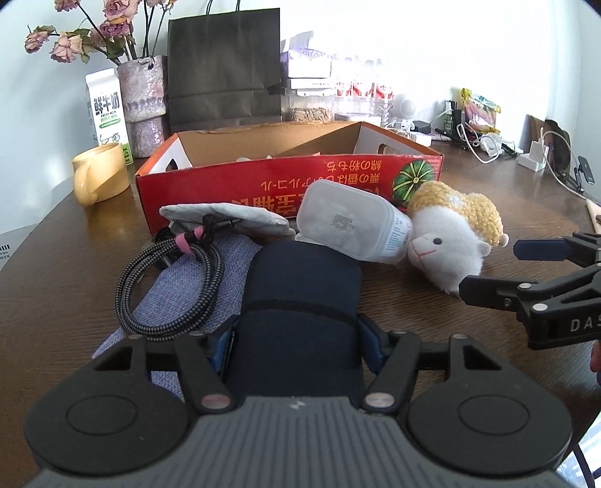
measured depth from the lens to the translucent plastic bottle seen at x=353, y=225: 6.6 inches
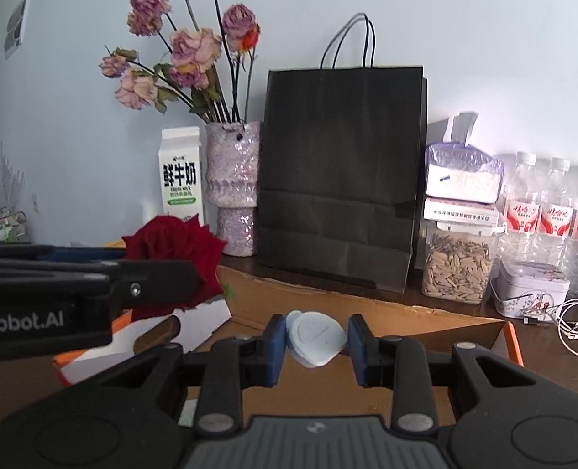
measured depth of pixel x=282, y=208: 21.7 inches
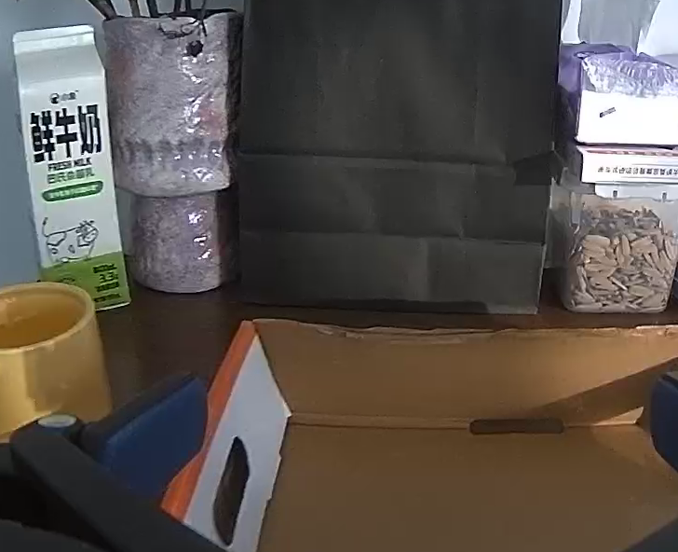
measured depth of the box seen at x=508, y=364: 15.9 inches
